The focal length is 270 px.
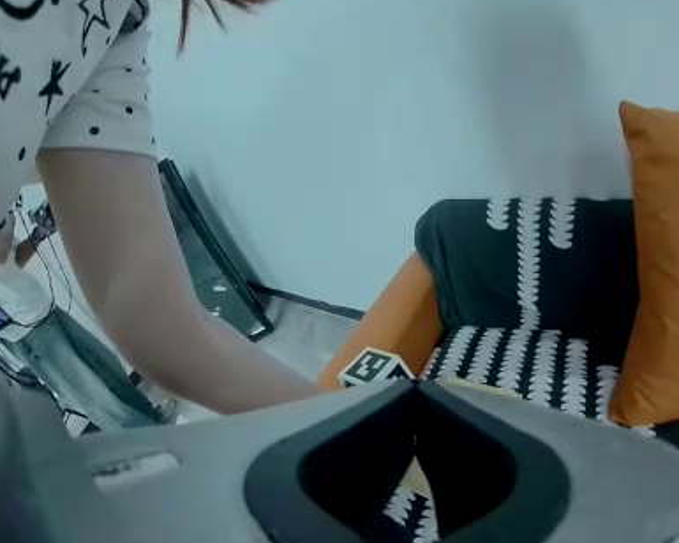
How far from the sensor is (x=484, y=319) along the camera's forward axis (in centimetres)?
56.1

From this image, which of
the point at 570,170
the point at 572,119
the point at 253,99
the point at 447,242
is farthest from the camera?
the point at 253,99

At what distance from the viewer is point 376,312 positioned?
0.545 m

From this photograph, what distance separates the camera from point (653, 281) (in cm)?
19.4

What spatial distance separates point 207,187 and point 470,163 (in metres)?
1.228

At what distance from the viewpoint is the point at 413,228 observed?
671mm

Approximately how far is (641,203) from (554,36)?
0.303m

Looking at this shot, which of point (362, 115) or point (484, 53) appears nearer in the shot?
point (484, 53)

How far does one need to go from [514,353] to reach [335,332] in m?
0.917

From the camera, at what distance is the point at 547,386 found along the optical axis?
0.381 meters

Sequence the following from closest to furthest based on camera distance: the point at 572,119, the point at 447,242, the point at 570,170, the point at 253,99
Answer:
the point at 572,119
the point at 570,170
the point at 447,242
the point at 253,99

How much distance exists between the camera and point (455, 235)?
527 millimetres

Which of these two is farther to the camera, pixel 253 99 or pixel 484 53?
pixel 253 99

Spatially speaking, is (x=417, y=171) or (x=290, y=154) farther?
(x=290, y=154)

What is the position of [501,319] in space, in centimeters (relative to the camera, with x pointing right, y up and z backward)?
(36.4, -12.2, -52.9)

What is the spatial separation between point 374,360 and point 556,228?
40.3 centimetres

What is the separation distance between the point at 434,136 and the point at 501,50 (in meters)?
0.214

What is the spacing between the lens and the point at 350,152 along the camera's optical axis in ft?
2.096

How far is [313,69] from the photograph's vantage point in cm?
54.3

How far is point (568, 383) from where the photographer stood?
359 millimetres

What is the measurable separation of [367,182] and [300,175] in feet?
0.815

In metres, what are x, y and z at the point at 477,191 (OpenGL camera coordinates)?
(0.288, 0.172, -0.493)

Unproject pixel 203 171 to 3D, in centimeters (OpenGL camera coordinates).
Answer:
(-65.3, 44.2, -119.7)
